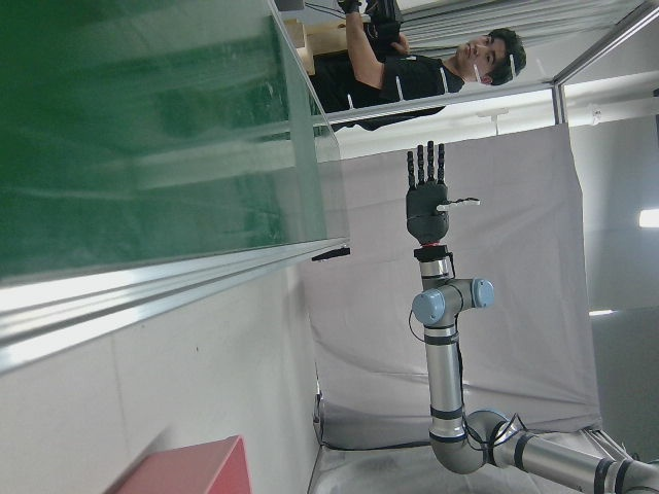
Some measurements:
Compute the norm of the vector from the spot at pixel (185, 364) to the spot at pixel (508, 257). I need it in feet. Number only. 4.0
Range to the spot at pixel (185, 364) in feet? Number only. 2.1
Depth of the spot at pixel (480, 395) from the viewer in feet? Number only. 5.2
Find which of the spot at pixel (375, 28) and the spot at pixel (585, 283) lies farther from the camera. spot at pixel (375, 28)
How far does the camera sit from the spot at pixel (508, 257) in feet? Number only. 5.1
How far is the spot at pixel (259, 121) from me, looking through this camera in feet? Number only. 1.2
